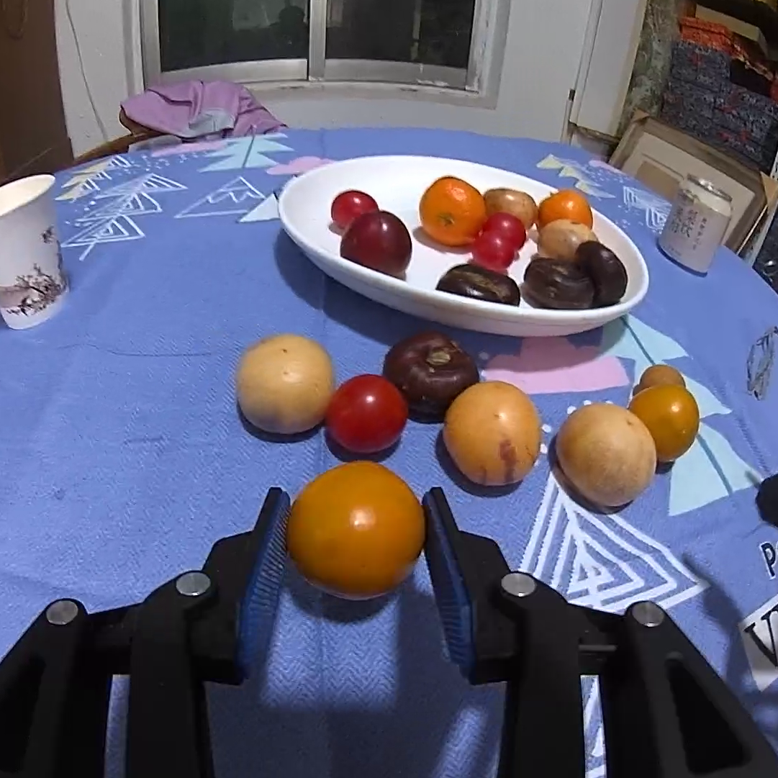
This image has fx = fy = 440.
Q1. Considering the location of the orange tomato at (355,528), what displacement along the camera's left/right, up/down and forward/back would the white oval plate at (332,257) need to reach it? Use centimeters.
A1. Right by 1.1 centimeters, down by 9.7 centimeters, back by 10.8 centimeters.

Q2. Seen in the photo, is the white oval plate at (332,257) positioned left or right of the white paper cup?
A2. Right.

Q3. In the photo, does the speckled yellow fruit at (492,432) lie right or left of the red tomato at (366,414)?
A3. Right.

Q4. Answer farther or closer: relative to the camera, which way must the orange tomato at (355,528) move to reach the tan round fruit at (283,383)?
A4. Farther.

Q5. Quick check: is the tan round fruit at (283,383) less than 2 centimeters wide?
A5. Nope.

